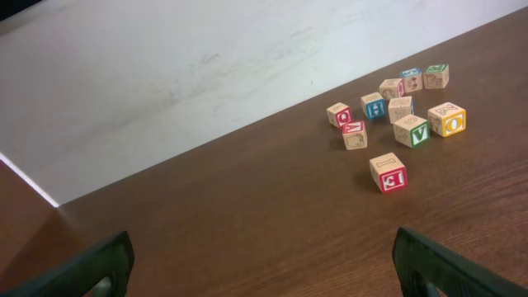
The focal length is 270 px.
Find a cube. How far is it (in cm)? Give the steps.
Position in the image: (388, 167)
Edges: (383, 155), (394, 189)
Apparent size = √((394 − 383)² + (189 − 155)²) = 36 px
Physical size ≈ 4.1 cm
Distance from the camera = focal length × physical size / apparent size = 270 × 4.1 / 36 = 30.8 cm
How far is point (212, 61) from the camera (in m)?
0.56
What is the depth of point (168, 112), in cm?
60.0
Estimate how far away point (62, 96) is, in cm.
55.7
